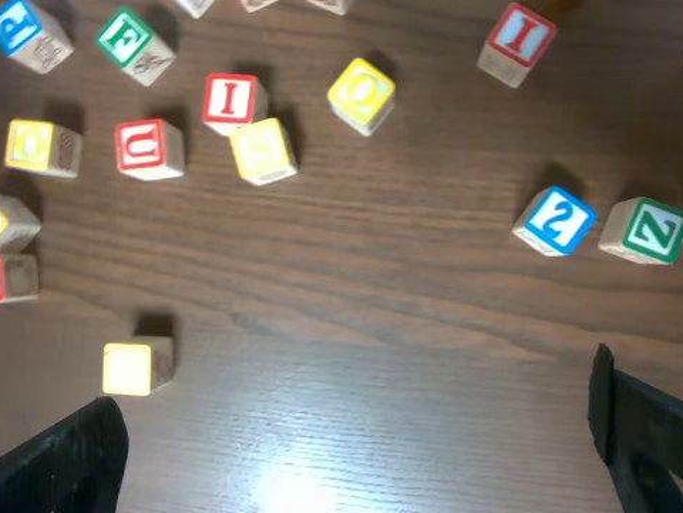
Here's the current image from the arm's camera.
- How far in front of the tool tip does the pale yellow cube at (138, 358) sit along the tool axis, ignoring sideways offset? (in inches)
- ~6.1 in
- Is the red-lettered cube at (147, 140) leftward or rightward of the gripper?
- left
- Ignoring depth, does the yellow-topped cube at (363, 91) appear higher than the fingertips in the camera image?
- yes
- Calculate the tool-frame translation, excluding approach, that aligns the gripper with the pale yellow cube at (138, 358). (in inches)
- left: 4.9 in; down: 4.0 in
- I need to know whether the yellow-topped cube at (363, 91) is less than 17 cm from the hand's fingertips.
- no
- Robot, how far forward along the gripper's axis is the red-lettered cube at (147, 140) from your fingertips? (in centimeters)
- ~21.2 cm
